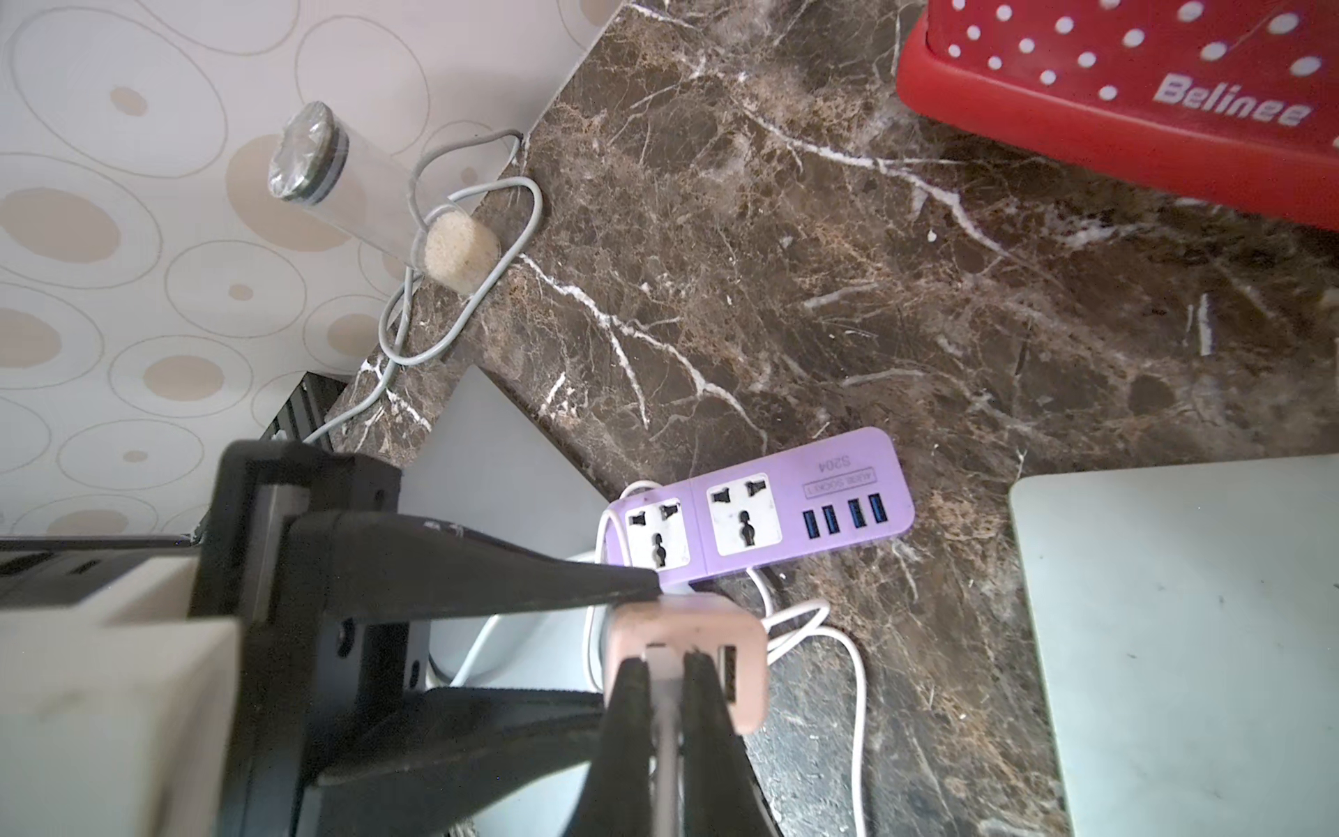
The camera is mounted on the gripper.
Length of the purple power strip at <816, 498> (longest side) in centimeters? approx. 16.8 centimetres
